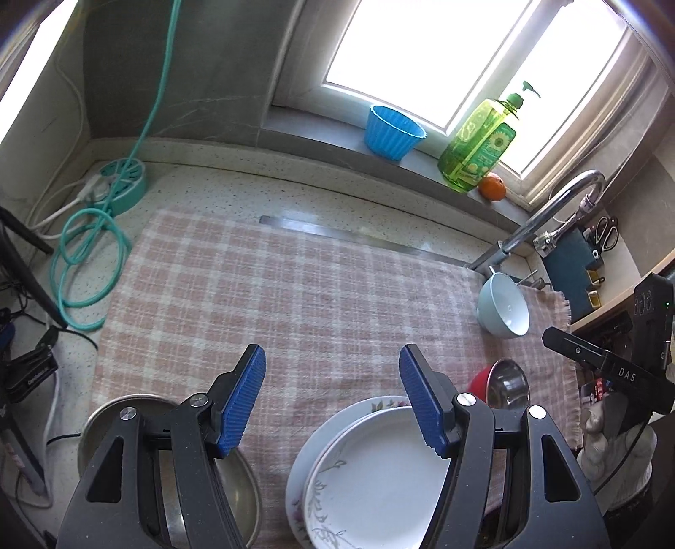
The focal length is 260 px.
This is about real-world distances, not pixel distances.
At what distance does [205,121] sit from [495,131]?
496 millimetres

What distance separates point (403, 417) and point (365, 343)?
0.100 m

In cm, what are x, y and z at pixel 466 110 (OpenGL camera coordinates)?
(28.6, 36.4, -41.1)

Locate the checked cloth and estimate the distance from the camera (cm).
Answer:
(295, 296), 28.8 cm

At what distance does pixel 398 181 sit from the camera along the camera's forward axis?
44.9 centimetres

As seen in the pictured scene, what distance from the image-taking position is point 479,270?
43.5cm

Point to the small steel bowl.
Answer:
(502,384)

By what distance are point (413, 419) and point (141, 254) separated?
13.22 inches

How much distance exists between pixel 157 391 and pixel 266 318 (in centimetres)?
13.9

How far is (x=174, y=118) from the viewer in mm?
301

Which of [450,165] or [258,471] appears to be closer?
[258,471]

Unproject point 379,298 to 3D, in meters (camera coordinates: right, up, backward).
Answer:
(0.059, -0.023, -0.326)

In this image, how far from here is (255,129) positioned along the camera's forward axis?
0.348m

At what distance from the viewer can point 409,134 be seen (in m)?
0.362

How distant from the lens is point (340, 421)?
0.690 feet

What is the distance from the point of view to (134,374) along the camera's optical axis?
18.3 cm

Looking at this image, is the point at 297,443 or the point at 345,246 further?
the point at 345,246

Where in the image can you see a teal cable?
(85, 254)

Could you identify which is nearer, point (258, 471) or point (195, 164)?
point (258, 471)

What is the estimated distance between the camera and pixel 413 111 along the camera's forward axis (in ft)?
1.488

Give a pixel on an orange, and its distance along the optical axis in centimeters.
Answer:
(492, 188), 48.1 centimeters

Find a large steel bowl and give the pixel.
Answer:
(169, 477)
